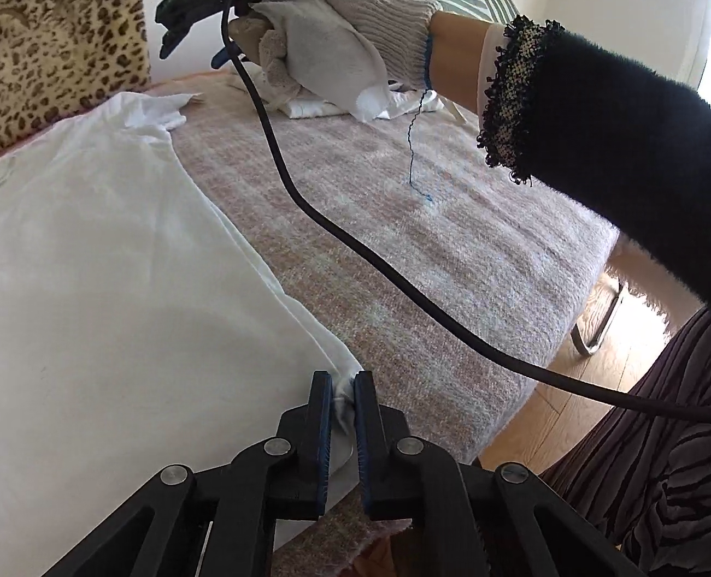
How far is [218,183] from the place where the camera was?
231mm

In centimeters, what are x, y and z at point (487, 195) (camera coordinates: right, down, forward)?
(12.1, -8.6, 28.3)

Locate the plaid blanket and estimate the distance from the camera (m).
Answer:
[404, 238], 0.218 m

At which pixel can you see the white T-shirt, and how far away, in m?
(76, 287), 0.125 m

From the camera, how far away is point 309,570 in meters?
0.084

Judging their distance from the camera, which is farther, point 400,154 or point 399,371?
point 400,154

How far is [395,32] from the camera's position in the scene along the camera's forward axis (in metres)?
0.143

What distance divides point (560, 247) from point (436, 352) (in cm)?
18.1

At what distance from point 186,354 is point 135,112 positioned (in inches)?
11.97

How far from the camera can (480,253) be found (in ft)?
0.732

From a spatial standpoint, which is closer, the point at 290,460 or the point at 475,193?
the point at 290,460

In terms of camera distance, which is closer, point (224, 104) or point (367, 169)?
point (367, 169)

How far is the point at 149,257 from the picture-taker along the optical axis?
14.2 cm

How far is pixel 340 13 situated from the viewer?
0.502 ft

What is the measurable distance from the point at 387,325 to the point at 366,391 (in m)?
0.069

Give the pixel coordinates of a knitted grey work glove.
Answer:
(382, 23)

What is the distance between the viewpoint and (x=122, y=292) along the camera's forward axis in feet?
0.419

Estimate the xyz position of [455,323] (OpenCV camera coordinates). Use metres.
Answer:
(0.053, 0.018, 0.173)

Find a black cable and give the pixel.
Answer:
(360, 248)

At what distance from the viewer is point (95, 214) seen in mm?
158

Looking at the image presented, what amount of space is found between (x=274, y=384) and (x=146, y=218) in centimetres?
12.4
